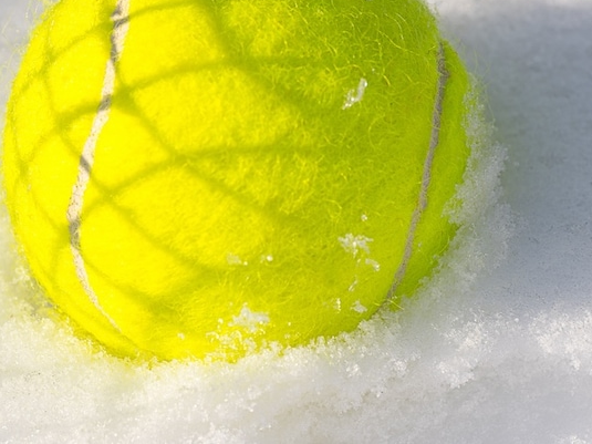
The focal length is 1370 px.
Prompt: the depth at the surface at (162, 292)?
A. 19.3 cm
B. 39.3 cm
C. 80.0 cm
D. 9.5 cm
Response: A.

Prompt: How far away does the surface at (127, 35) sit from the point where this was shot?
A. 13.4 cm
B. 27.6 cm
C. 39.6 cm
D. 19.2 cm
Response: D.

Prompt: The surface at (342, 99): more than 10 cm from the lens or not?
A. No
B. Yes
Response: B.

Prompt: How far away from the viewer does the tennis ball at pixel (231, 141) sit?
A. 10.1 cm
B. 63.2 cm
C. 34.3 cm
D. 18.6 cm
Response: D.

Prompt: Range to the surface at (81, 64)?
A. 19.4 cm
B. 40.3 cm
Response: A.

